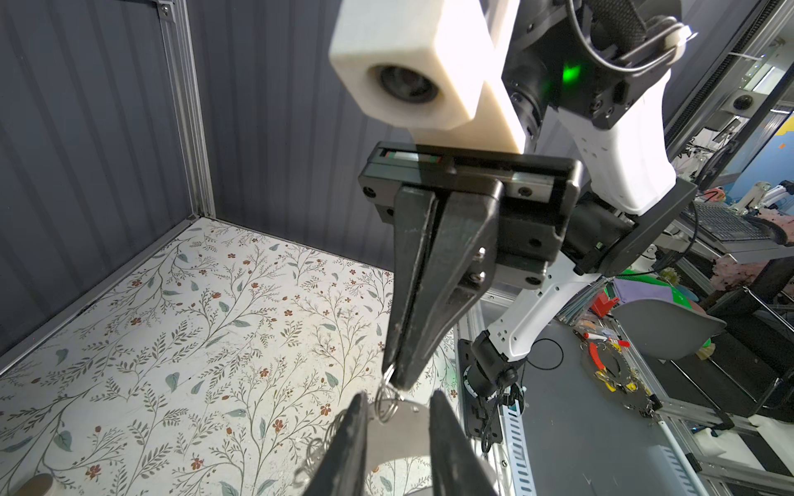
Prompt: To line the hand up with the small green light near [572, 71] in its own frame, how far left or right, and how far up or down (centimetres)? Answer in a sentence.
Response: It's 11.8 cm to the right and 10.3 cm up in the gripper's frame.

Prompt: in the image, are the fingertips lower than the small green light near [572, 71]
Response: Yes.

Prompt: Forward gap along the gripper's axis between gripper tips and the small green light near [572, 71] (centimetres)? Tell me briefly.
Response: Roughly 15.0 cm.

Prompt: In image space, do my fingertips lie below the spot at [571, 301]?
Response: Yes.

